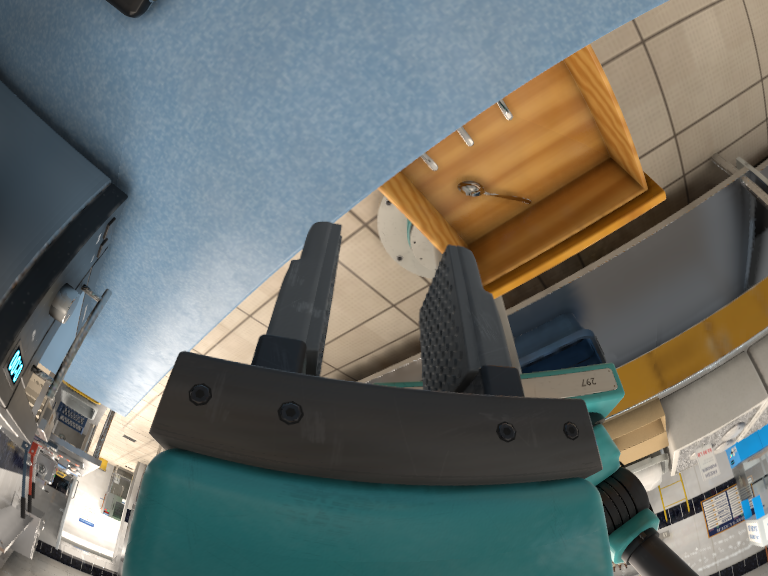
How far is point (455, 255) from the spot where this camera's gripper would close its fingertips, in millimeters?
29

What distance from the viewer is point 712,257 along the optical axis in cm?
104.6

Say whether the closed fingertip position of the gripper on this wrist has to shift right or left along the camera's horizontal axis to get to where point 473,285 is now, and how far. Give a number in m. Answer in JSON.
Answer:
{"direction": "right", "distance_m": 0.027}

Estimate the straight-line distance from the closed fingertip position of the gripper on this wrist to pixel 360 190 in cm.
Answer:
24.9

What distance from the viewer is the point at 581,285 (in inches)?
46.87

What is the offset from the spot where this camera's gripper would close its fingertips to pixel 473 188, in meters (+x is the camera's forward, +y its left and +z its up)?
(0.415, -0.147, 0.158)

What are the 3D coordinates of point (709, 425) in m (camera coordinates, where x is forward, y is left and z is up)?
(0.707, -1.040, -0.439)

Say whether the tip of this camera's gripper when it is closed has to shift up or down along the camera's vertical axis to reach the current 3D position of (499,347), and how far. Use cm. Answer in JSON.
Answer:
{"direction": "down", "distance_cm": 2.2}

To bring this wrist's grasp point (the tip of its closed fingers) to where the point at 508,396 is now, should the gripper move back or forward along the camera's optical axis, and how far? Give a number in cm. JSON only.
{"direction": "back", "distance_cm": 5.9}

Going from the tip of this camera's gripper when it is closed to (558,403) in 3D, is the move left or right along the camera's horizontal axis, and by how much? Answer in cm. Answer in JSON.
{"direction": "right", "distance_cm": 4.1}

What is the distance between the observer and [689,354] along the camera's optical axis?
69.9 centimetres

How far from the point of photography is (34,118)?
23.8 cm

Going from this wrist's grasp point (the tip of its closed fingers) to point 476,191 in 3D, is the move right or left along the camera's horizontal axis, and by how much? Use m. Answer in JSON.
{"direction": "right", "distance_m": 0.152}

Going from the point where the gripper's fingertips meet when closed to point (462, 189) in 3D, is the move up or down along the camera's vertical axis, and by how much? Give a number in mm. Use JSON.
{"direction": "up", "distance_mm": 155}

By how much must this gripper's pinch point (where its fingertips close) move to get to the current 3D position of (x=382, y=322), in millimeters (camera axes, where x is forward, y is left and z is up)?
(1519, 7, -169)

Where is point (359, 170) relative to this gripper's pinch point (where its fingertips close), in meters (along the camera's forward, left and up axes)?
(0.211, 0.025, 0.114)

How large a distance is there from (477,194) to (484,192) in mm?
13

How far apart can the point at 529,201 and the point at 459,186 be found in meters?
0.13

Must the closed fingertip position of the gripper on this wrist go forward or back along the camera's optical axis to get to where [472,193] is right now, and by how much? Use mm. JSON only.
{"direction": "forward", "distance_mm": 419}
